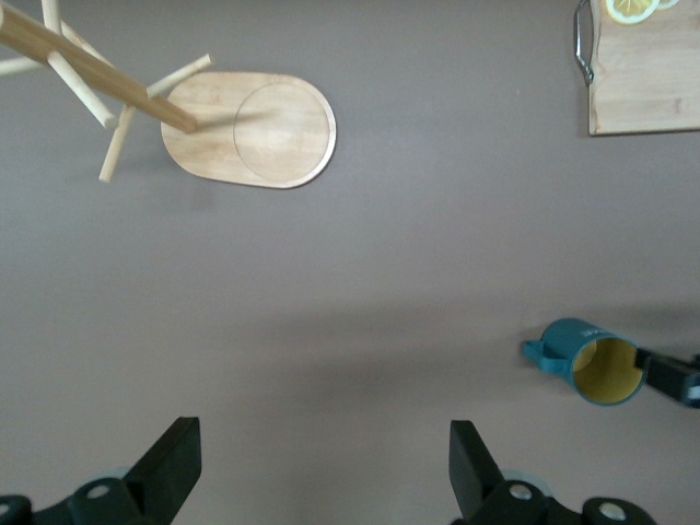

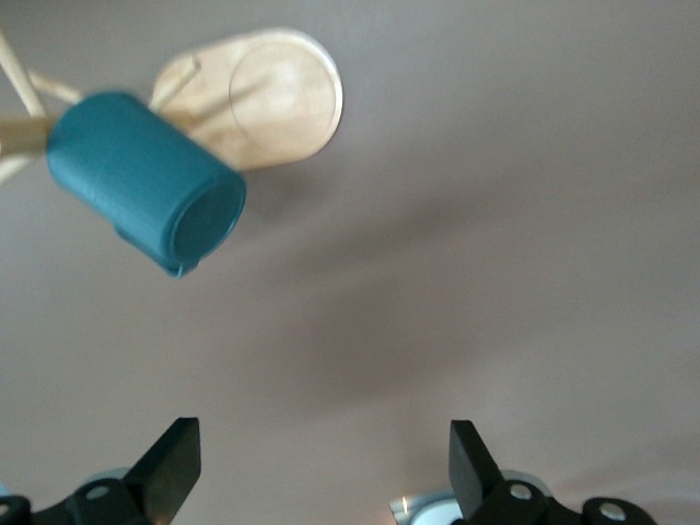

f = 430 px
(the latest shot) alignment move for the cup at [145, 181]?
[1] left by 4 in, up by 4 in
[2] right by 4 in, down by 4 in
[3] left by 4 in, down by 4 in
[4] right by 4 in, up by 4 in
1
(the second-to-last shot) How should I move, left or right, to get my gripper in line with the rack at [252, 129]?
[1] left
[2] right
1
